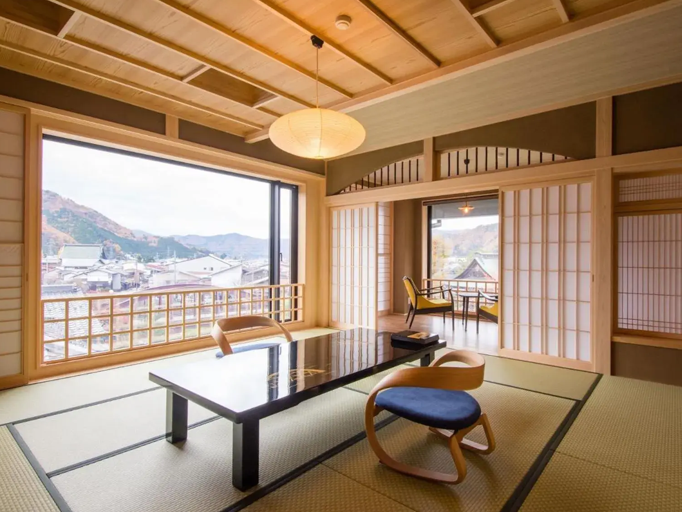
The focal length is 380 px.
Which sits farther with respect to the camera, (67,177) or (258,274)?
(258,274)

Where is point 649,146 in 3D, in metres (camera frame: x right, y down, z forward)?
(2.71, -0.96, 3.16)

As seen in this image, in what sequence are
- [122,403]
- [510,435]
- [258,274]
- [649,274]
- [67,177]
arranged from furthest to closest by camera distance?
[258,274] > [67,177] > [649,274] > [122,403] > [510,435]

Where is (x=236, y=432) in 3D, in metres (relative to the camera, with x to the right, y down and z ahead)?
(-0.48, 0.83, 1.80)

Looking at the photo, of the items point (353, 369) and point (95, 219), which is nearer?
point (353, 369)

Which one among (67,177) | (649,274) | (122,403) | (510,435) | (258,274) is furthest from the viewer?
(258,274)

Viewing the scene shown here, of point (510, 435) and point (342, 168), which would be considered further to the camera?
point (342, 168)

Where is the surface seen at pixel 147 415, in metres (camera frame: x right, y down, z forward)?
(-1.31, 1.08, 2.63)

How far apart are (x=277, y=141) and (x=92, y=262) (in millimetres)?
2692

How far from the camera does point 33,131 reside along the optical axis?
338cm

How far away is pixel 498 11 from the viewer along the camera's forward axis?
7.65 ft

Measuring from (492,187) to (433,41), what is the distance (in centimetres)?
197

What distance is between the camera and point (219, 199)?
17.1 ft

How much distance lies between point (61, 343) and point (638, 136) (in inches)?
225

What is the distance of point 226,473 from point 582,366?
3.37 m

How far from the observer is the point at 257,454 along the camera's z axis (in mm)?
1815

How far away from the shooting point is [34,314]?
3.37 meters

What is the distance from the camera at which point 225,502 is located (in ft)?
5.56

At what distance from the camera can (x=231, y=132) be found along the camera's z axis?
470cm

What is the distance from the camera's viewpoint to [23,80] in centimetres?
332

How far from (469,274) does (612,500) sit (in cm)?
689

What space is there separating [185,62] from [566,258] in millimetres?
3993

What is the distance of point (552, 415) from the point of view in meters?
2.54
